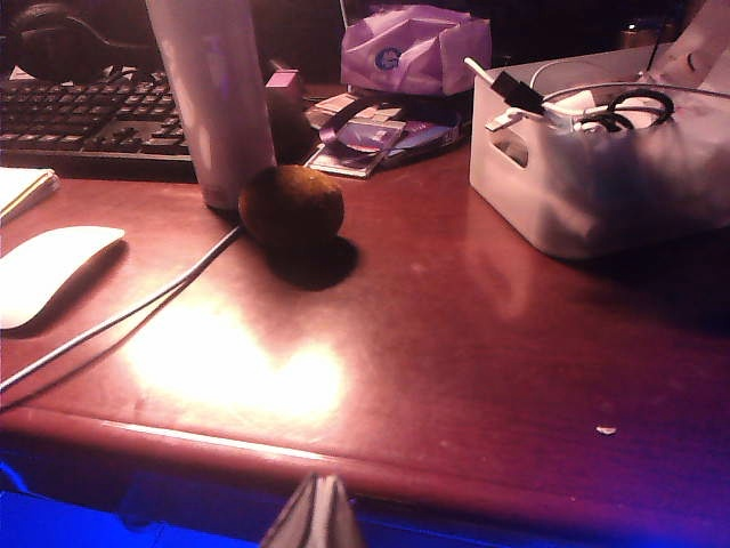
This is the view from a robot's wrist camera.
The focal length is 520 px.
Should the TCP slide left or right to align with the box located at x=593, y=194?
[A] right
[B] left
[A]
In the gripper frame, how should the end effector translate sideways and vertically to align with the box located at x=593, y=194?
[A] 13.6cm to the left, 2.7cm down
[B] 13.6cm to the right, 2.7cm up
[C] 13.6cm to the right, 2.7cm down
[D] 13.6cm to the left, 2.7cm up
[C]
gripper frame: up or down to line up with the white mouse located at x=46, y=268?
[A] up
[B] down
[B]
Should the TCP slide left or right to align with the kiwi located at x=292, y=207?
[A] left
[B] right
[A]
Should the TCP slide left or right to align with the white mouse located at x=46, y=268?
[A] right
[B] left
[B]
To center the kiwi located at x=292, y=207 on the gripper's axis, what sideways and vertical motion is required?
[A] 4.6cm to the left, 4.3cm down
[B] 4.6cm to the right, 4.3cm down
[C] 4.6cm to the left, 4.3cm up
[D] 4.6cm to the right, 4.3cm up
[A]
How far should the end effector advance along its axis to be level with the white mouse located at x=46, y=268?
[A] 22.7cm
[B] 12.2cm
[A]
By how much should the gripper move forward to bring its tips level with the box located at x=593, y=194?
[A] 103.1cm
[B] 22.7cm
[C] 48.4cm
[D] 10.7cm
[B]
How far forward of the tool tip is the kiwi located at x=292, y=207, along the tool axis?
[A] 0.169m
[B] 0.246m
[B]
